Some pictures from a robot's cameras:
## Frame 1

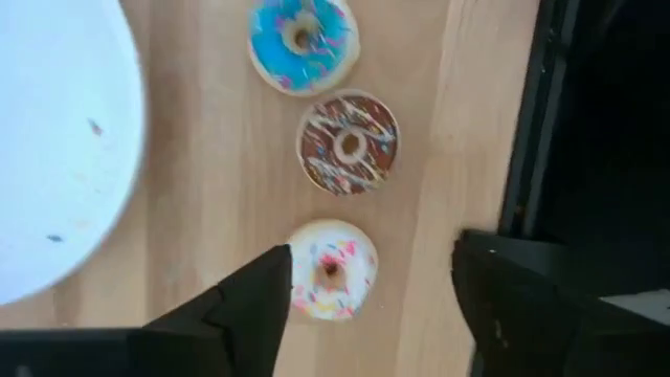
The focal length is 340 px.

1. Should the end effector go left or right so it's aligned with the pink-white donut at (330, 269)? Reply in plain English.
In this image, the pink-white donut at (330, 269) sits on the gripper's left.
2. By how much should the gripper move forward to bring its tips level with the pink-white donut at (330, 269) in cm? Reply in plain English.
Projected onto the approach axis, the distance from the fingertips to the pink-white donut at (330, 269) comes to 5.2 cm.
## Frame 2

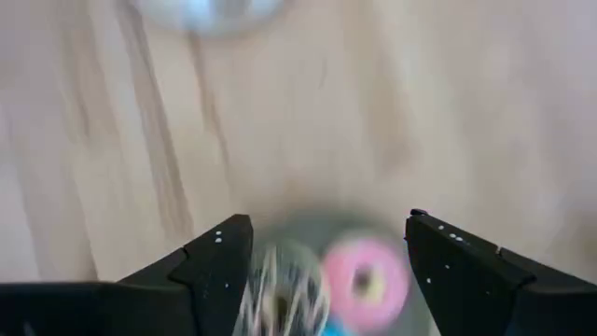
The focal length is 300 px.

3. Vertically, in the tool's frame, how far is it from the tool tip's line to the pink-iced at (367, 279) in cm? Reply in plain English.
The vertical component of the pink-iced at (367, 279)'s offset from the gripper axis, in the wrist image, is 14.4 cm down.
